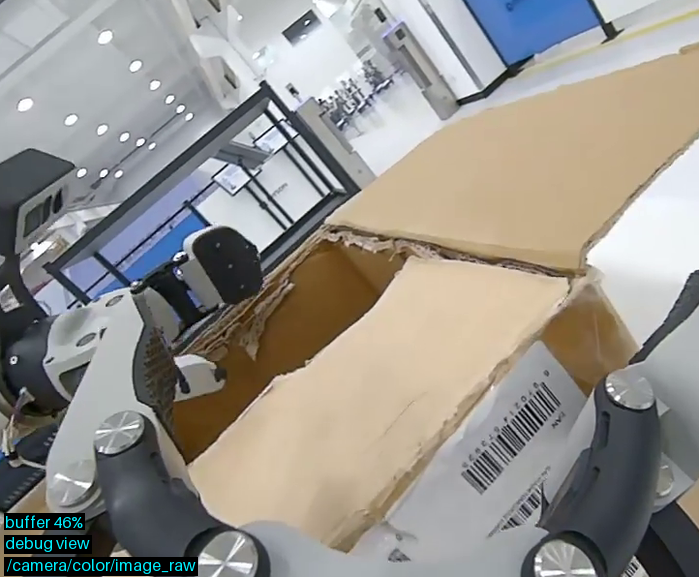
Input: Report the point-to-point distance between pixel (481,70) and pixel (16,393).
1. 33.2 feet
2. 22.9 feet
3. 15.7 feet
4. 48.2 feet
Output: 3
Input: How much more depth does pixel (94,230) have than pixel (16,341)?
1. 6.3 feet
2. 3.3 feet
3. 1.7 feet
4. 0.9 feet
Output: 2
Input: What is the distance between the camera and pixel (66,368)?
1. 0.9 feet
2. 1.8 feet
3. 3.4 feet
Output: 1
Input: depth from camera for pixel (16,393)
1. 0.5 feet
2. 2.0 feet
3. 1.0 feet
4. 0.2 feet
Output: 3
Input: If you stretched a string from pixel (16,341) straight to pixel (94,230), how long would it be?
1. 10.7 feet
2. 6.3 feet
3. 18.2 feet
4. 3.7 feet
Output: 4
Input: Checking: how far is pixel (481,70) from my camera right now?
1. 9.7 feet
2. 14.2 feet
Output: 2
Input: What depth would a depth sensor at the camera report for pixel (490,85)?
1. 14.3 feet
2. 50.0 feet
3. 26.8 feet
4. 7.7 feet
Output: 1
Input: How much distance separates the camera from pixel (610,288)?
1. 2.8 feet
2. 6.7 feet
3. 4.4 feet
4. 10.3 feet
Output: 3
